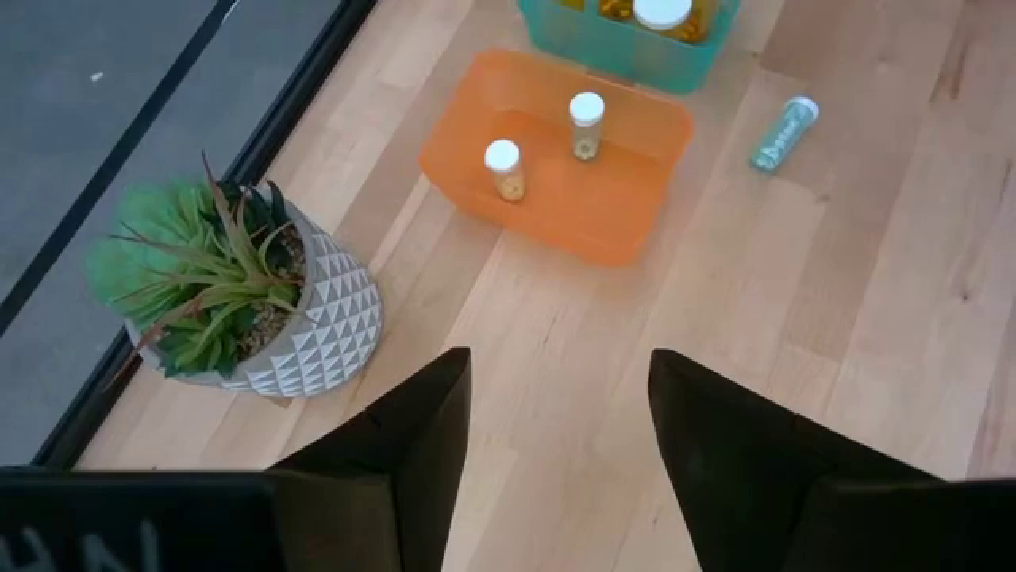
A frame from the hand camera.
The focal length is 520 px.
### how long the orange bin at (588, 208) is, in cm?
19.6 centimeters

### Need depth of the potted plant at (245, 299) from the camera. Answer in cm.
29.5 centimeters

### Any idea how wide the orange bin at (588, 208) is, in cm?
13.3 centimeters

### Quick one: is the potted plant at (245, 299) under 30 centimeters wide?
yes

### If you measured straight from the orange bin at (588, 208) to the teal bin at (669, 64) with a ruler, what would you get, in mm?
139 millimeters

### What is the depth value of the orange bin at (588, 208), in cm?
44.3 centimeters

